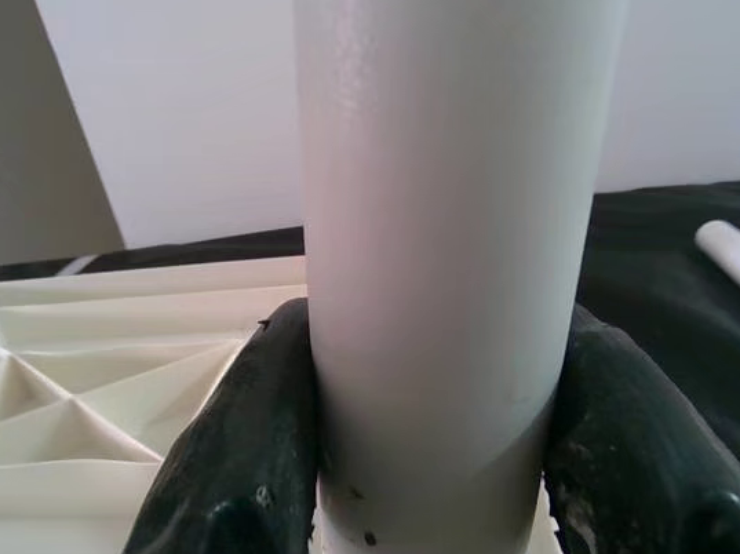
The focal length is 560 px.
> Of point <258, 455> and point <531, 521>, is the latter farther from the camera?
yep
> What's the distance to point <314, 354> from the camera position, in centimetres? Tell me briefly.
The depth is 7.3cm.
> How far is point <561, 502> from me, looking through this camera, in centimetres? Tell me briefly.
Approximately 6.7cm.
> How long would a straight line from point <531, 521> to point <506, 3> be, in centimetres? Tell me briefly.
Best guess: 7.0cm.
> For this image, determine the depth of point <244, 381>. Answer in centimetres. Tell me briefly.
That's 6.8cm.
